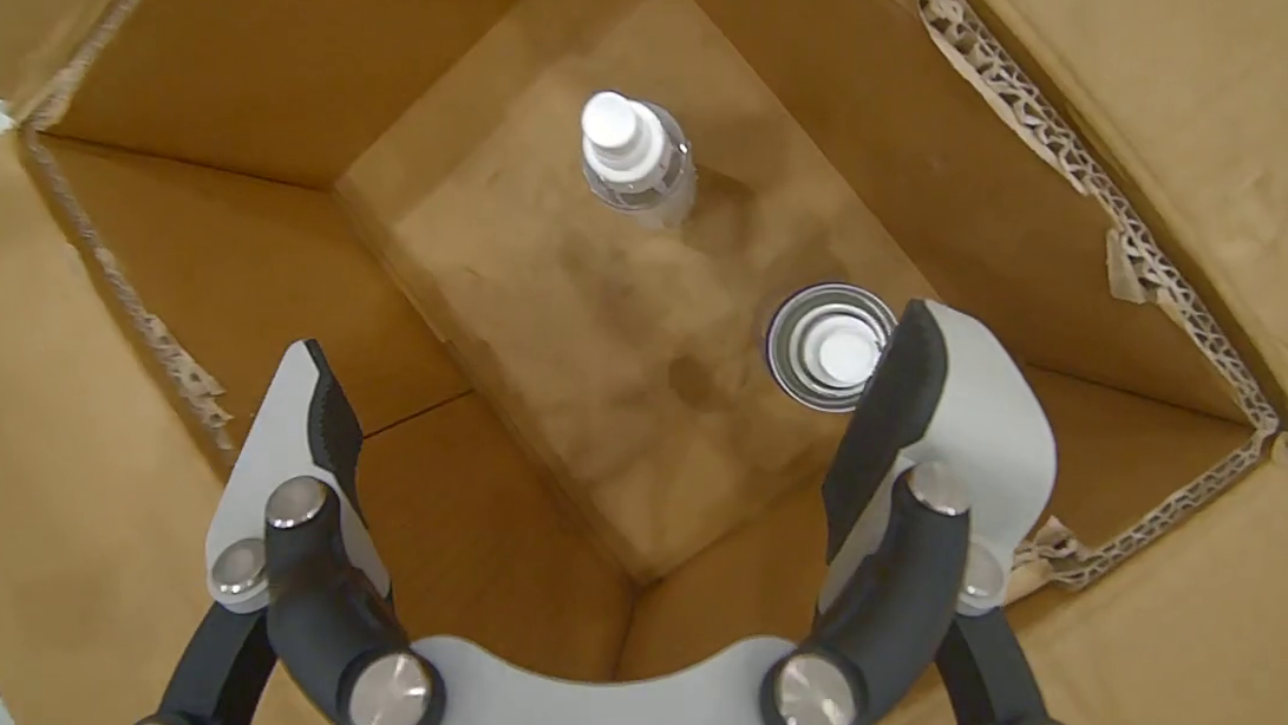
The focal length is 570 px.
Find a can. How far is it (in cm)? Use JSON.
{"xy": [828, 337], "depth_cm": 27.7}
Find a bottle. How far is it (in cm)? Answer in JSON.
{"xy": [639, 164], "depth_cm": 17.4}
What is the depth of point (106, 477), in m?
0.163
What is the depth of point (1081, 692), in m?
0.117
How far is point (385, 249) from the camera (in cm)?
32.1
